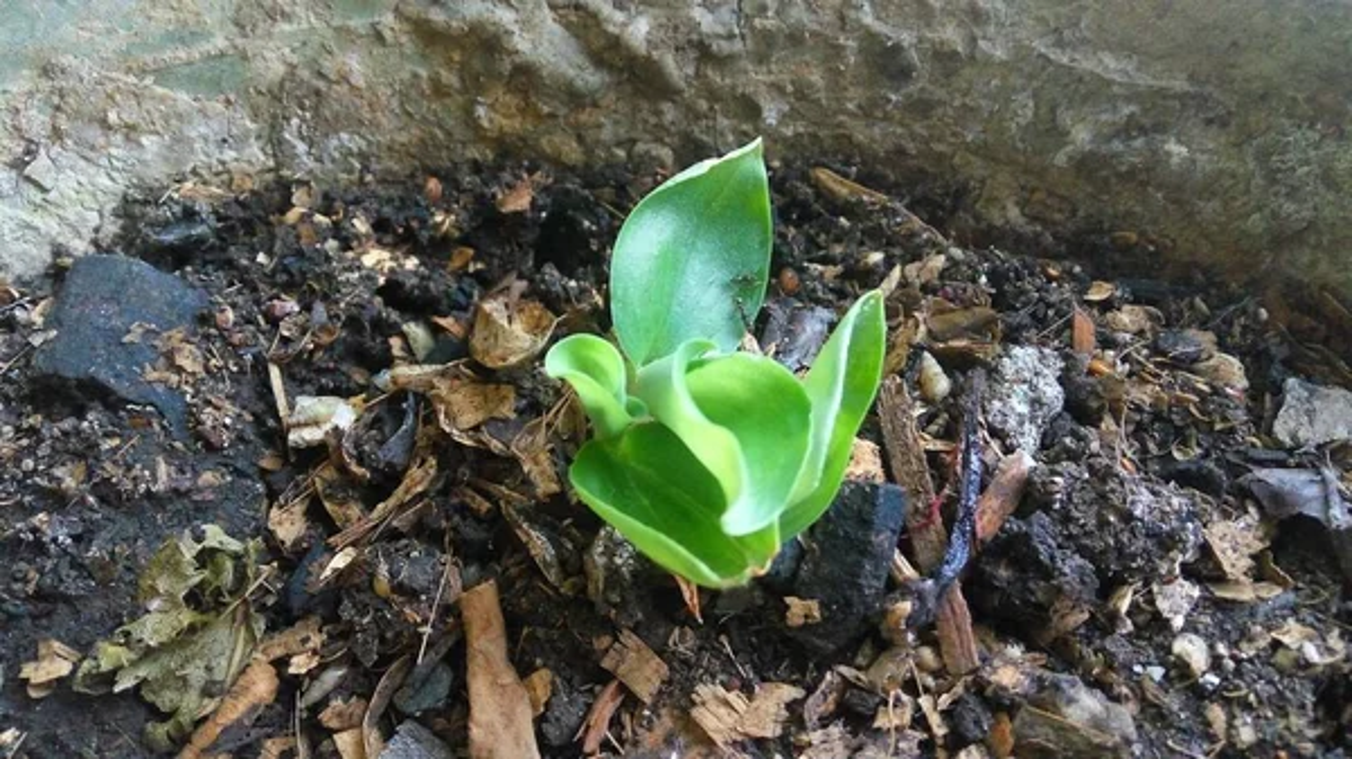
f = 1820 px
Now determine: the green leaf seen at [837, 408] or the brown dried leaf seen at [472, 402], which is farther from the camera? brown dried leaf
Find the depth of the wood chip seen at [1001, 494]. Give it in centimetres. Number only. 41.9
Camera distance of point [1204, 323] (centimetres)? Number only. 47.2
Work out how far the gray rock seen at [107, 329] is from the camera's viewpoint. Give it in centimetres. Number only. 43.2
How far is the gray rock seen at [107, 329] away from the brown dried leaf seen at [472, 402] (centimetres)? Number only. 8.8
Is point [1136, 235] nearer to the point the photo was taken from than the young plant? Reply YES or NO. NO
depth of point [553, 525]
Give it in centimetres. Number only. 41.7
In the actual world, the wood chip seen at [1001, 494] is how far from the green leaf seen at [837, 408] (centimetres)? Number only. 8.1
